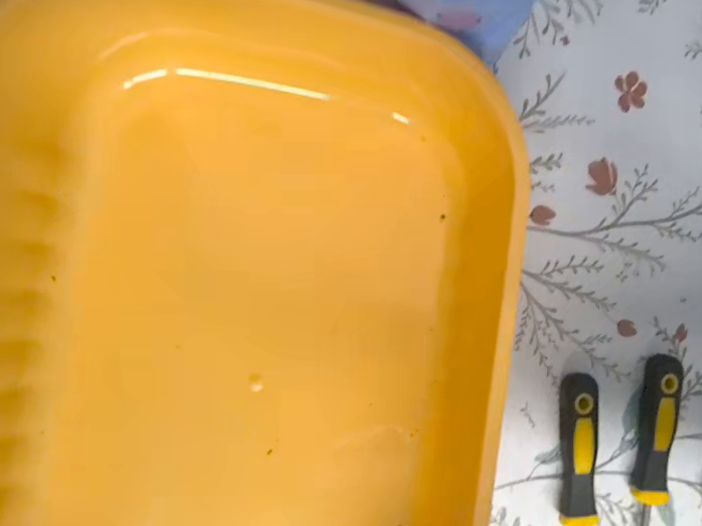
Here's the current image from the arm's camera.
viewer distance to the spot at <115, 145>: 0.283m
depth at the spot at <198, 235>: 0.283m
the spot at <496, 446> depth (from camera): 0.217m
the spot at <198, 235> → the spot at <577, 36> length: 0.172m
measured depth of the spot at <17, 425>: 0.277m
